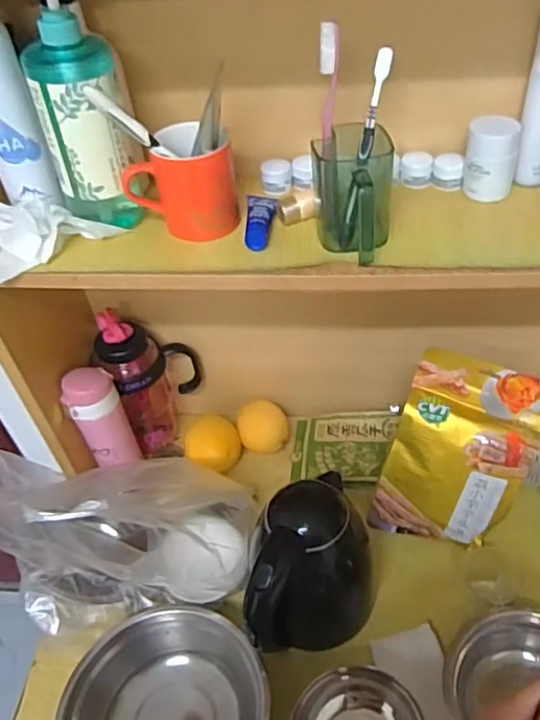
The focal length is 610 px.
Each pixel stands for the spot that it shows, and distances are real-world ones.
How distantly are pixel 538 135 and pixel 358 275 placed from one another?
0.849 feet

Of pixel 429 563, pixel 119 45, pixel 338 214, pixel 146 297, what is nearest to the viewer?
pixel 338 214

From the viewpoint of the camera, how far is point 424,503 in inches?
31.37

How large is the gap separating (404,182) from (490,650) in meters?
0.55

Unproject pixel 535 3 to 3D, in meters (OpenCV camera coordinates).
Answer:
(0.258, -0.344, 0.600)

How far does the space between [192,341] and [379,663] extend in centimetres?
53.9

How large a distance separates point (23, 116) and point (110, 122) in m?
0.09

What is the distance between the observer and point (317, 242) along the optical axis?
2.131 ft

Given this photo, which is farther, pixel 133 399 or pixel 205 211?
pixel 133 399

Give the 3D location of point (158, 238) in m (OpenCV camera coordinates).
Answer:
(-0.119, -0.129, 0.675)

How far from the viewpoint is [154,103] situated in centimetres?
74.0

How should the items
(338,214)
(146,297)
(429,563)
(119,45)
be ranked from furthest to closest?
(146,297)
(429,563)
(119,45)
(338,214)

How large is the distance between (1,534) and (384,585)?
1.600ft

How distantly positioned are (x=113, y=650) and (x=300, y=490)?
310 millimetres

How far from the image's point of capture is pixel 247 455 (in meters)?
1.00

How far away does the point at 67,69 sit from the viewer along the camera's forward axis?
588mm

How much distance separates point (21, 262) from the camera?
0.66 metres

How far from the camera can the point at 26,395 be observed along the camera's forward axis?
2.560 feet

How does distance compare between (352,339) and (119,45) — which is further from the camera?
(352,339)

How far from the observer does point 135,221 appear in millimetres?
714

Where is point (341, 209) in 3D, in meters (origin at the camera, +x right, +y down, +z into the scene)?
(0.072, -0.150, 0.621)

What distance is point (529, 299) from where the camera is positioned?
88.0 centimetres

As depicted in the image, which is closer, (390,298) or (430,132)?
(430,132)
